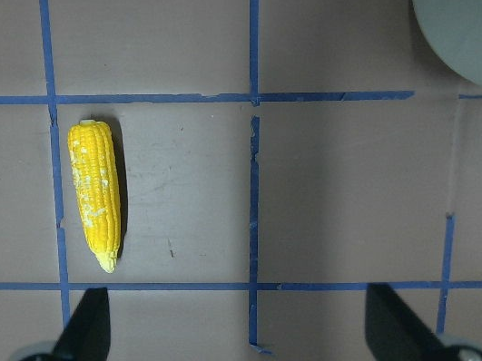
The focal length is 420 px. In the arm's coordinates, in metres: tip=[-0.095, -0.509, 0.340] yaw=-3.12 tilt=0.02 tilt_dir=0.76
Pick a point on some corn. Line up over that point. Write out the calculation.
Corn: at (91, 147)
Spot straight below the gripper: (217, 156)
Gap right in the picture ~ -0.138 m
Gap up in the picture ~ 0.020 m
Picture right, in the arm's axes = (cos(yaw), sin(yaw)) = (cos(-3.12), sin(-3.12)) = (-1.000, -0.022)
Picture up, in the arm's axes = (-sin(yaw), cos(yaw)) = (0.022, -1.000)
Move = gap right * picture right + gap up * picture up = -0.138 * (-1.000, -0.022) + 0.020 * (0.022, -1.000) = (0.138, -0.017) m
Target = tip + move = (-0.095, -0.509) + (0.138, -0.017) = (0.043, -0.526) m
Distance to move = sqrt(0.138**2 + (-0.017)**2) = 0.139 m
Already lined up (within 0.02 m)? 0.139 >= 0.02, so no
